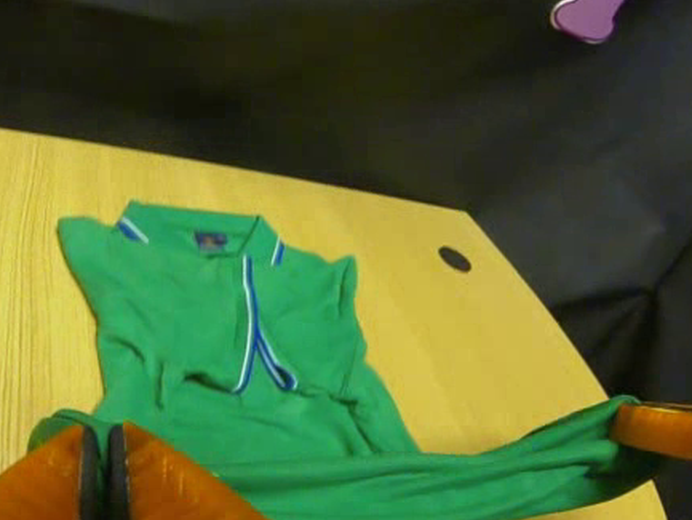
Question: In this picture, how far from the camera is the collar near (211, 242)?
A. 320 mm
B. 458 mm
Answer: B.

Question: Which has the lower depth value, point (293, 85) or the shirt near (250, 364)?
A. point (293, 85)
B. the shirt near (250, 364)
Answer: B.

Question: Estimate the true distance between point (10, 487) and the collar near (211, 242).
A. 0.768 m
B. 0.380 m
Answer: B.

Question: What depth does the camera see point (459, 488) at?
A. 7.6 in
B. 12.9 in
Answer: B.

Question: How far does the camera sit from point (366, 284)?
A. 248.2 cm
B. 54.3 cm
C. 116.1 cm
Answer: B.

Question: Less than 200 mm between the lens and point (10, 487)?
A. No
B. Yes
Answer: B.

